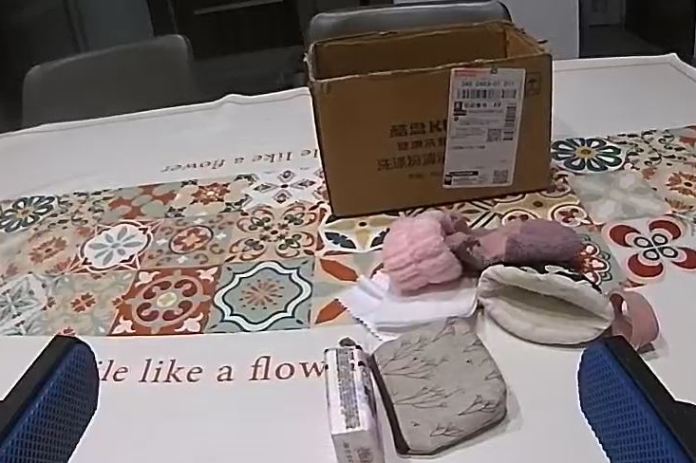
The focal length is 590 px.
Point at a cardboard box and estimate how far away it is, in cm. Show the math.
Pixel: (400, 143)
Edges: (317, 131), (550, 99)
Apparent span = sqrt((550 - 317)**2 + (131 - 99)**2) = 235 px
True span ~ 22.9 cm
Distance = focal length * true span / apparent span = 590 * 22.9 / 235 = 57.5 cm
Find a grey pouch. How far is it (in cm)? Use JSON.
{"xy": [442, 383], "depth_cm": 36.9}
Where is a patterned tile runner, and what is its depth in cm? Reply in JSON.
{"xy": [215, 255], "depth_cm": 56.9}
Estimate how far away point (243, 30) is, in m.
3.642
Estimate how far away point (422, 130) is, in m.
0.551
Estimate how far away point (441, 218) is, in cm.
47.2
